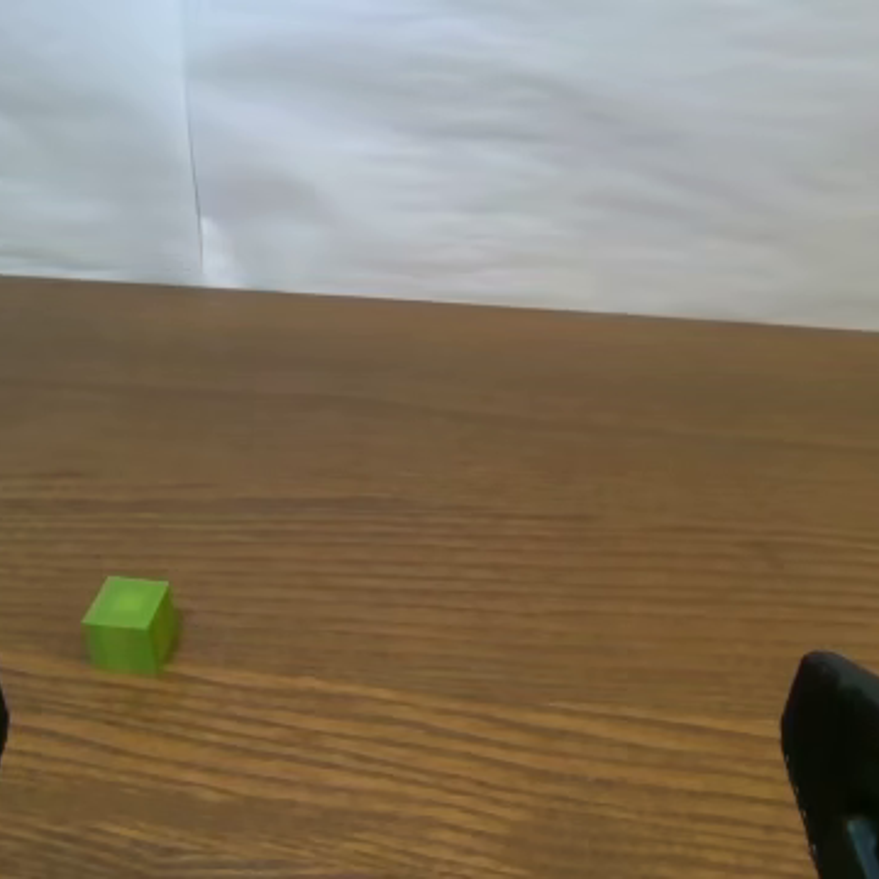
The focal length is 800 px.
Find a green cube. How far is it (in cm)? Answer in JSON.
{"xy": [128, 621], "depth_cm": 30.8}
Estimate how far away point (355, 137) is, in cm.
58.4
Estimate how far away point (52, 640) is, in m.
0.333
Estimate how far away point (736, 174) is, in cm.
56.6
